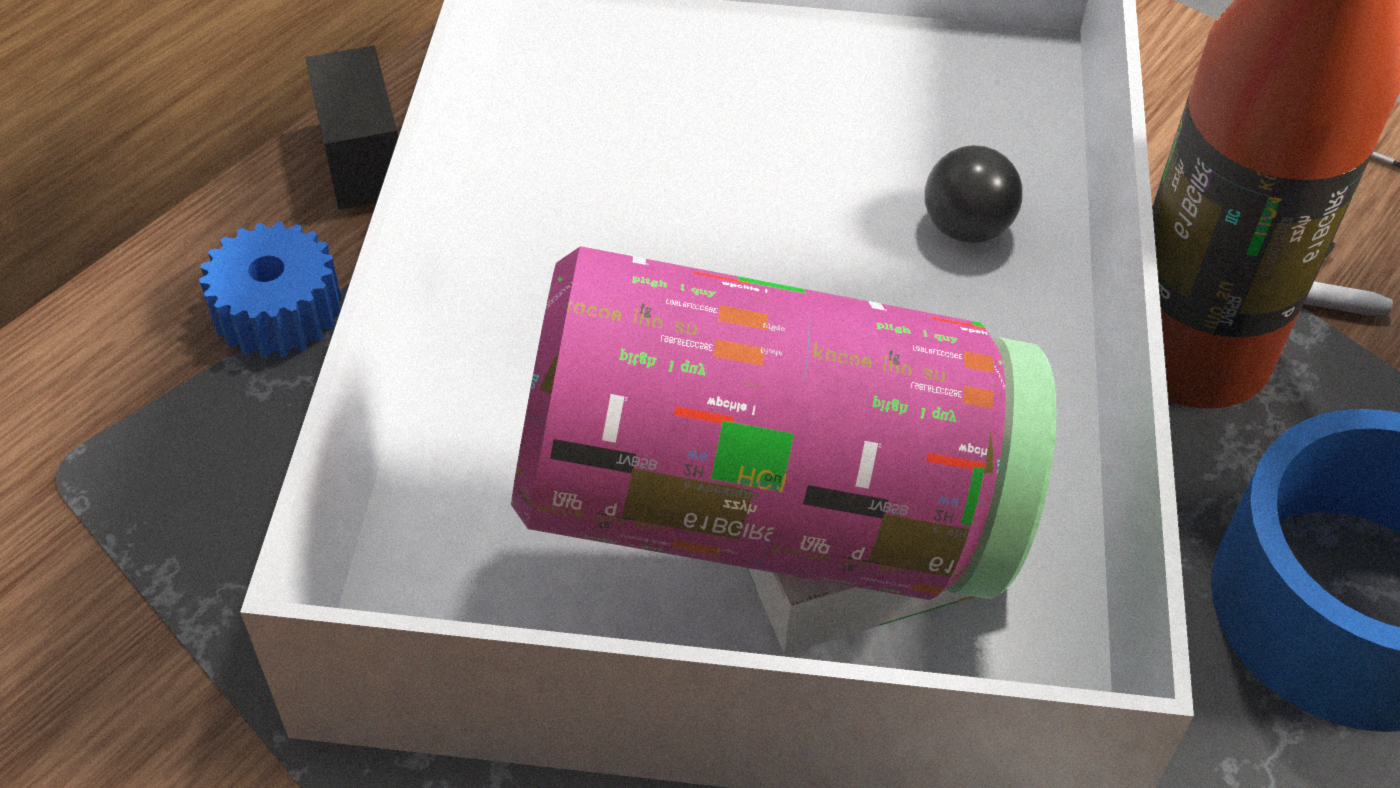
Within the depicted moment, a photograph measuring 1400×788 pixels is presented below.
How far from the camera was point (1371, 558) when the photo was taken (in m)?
0.56

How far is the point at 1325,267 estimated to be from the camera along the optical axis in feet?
2.12

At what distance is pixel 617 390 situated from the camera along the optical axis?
443 mm

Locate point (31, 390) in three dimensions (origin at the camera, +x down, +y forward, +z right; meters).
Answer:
(-0.001, 0.598, -0.242)

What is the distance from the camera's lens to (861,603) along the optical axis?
20.53 inches

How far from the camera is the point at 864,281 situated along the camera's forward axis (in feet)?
2.08

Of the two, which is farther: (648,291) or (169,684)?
(169,684)

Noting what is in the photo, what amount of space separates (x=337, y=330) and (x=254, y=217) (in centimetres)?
15.8

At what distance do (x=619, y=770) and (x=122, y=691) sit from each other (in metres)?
0.16

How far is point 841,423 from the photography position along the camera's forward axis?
0.45 m

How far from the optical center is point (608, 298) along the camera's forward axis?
452mm

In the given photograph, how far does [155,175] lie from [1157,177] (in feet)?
1.88

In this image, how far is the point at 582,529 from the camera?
1.531 ft

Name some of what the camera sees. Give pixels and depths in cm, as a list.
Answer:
- gear (271, 289): 60.0 cm
- block (354, 122): 63.8 cm

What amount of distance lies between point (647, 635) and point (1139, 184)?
8.96 inches

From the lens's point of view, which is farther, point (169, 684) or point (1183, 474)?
point (1183, 474)

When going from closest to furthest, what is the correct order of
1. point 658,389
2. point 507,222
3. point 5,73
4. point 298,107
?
point 658,389 < point 507,222 < point 5,73 < point 298,107

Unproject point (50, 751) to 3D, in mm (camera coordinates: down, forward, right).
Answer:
(110, 510, -201)
